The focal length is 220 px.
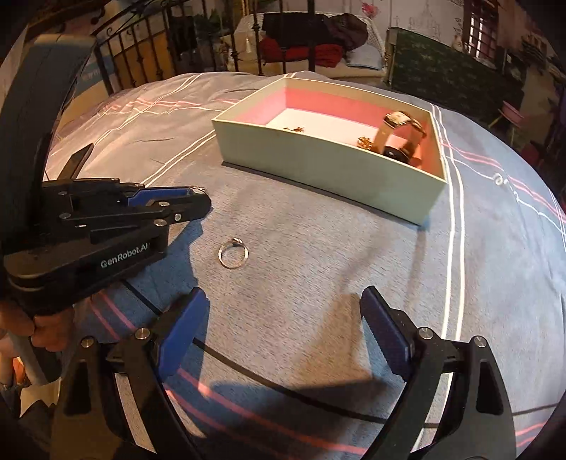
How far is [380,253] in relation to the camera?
13.9 cm

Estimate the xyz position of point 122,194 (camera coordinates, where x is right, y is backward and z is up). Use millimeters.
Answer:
(-110, -120, 23)

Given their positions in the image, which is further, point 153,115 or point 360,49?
point 360,49

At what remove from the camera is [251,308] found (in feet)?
0.388

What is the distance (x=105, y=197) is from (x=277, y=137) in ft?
0.448

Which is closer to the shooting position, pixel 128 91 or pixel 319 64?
pixel 128 91

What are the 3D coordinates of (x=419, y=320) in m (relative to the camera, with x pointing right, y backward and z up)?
(0.085, -0.107, -0.057)

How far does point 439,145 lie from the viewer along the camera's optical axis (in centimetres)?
14.1

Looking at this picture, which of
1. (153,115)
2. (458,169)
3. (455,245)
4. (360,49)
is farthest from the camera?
(360,49)

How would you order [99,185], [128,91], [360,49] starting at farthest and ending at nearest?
[360,49], [128,91], [99,185]

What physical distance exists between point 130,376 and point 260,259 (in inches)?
4.11

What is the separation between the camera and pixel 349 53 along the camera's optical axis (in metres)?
1.095

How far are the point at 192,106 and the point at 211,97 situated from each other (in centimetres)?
5.2

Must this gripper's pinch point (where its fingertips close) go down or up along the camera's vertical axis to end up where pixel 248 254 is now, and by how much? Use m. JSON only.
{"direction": "up", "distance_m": 0.019}

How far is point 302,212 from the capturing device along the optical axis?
0.162m

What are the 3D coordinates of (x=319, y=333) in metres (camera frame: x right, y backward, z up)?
(0.020, -0.108, -0.057)

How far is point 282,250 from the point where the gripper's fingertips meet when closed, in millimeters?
26

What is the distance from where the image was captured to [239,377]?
9.3 centimetres

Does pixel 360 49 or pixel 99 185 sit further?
pixel 360 49

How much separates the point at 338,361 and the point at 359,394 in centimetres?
2.4

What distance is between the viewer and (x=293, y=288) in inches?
4.93

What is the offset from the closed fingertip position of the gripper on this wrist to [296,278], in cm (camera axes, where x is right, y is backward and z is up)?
(0.7, 0.0, 0.6)

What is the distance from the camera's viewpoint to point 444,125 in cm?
26.2

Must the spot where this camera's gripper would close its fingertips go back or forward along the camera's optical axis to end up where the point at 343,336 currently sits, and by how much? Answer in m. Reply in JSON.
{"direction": "back", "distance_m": 0.023}

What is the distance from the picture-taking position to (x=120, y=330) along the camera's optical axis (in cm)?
10.1

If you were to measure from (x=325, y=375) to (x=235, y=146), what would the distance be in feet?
0.619

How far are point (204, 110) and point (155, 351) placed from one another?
38.3 cm
